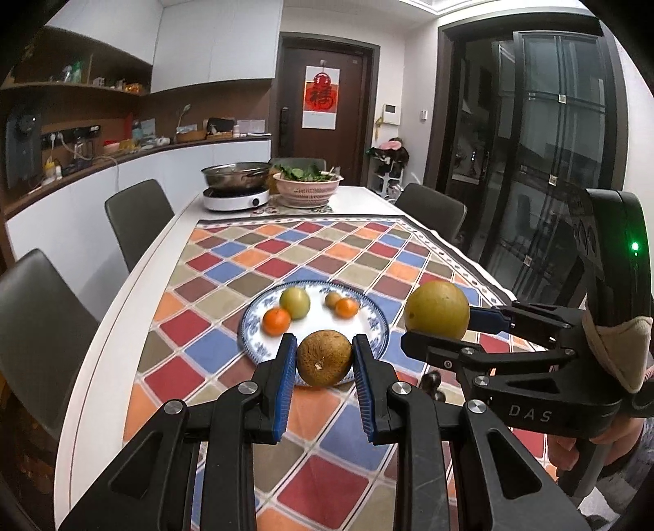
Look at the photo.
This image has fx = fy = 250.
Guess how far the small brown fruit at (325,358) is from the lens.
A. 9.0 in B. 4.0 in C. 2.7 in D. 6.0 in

B

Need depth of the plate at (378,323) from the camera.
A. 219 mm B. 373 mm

B

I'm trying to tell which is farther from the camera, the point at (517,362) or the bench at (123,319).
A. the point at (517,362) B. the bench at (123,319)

B

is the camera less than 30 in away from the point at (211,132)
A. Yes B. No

B

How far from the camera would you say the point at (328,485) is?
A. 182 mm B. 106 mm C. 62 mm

A

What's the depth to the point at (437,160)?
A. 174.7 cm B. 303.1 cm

A

